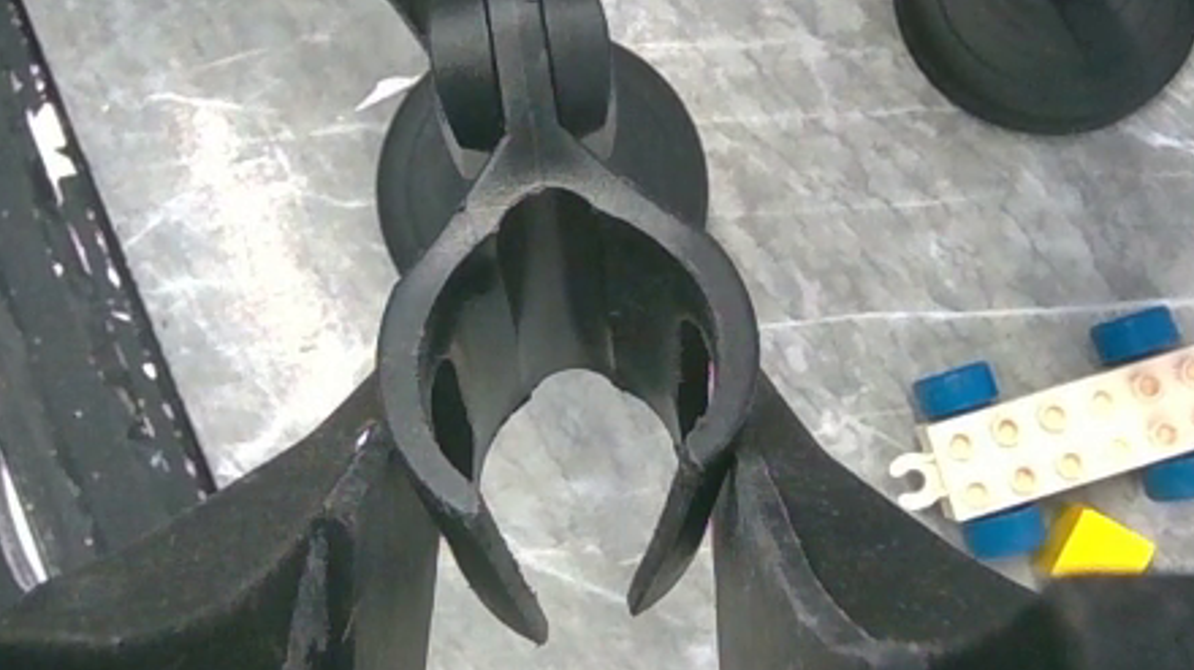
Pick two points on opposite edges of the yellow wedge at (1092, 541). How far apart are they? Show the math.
True span: about 3.1 cm
Edges: (1048, 541), (1149, 541)
Apparent span = 1149 - 1048 = 101 px
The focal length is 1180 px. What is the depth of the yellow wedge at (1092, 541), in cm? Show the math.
Depth = focal length * true span / apparent span = 1180 * 3.1 / 101 = 36.2 cm
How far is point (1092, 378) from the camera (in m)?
0.383
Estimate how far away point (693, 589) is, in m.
0.405
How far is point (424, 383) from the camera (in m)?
0.112
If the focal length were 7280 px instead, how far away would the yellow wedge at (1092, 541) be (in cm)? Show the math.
Depth = focal length * true span / apparent span = 7280 * 3.1 / 101 = 223.4 cm
